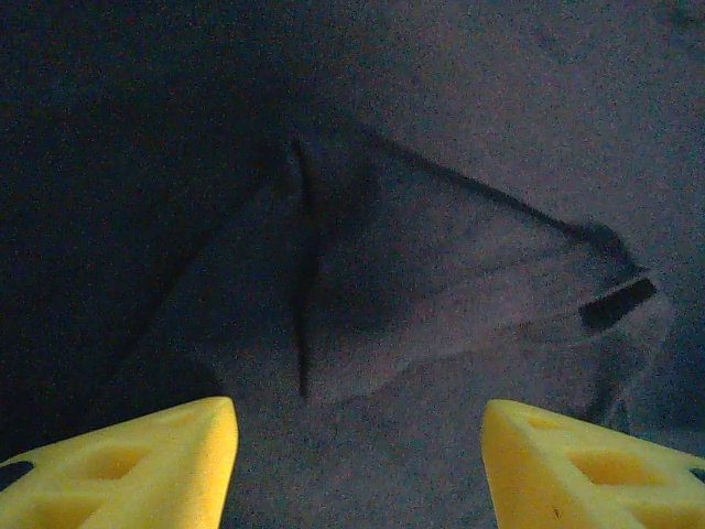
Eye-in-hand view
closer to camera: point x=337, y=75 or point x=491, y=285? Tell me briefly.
Of point x=337, y=75 and point x=491, y=285, nearest the camera position is point x=337, y=75.

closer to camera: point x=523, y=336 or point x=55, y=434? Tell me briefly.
Of point x=523, y=336 and point x=55, y=434, nearest the camera position is point x=55, y=434.

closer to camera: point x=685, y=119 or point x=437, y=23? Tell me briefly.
Of point x=685, y=119 and point x=437, y=23, nearest the camera position is point x=437, y=23.

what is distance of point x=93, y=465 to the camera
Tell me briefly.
The depth of point x=93, y=465 is 3 inches.

